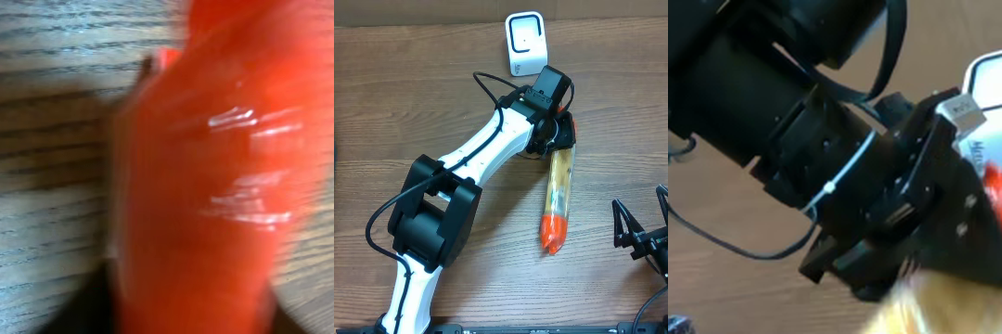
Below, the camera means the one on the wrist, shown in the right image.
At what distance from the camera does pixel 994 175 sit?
0.34m

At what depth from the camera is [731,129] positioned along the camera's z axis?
266mm

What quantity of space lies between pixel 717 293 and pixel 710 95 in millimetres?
359

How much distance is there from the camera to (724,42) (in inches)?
10.18

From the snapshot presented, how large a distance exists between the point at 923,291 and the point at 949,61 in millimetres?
456

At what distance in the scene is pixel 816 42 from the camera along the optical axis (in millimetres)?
266

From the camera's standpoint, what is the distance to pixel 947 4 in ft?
2.12

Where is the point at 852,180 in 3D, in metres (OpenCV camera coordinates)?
(0.009, 0.006, 0.268)

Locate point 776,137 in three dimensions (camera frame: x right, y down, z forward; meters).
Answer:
(-0.024, -0.013, 0.266)

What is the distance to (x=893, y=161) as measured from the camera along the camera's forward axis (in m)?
0.28

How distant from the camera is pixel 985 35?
637 millimetres

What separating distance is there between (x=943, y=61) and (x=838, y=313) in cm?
36.4

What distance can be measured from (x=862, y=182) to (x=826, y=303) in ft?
0.77

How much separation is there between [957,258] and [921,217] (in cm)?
2.7

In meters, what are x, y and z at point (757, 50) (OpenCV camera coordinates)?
(-0.033, -0.052, 0.266)

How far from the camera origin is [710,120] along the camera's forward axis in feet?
0.87

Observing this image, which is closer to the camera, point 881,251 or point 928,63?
point 881,251

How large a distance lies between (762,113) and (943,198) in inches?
3.61

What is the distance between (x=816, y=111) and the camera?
0.27 metres

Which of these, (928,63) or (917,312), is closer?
(917,312)
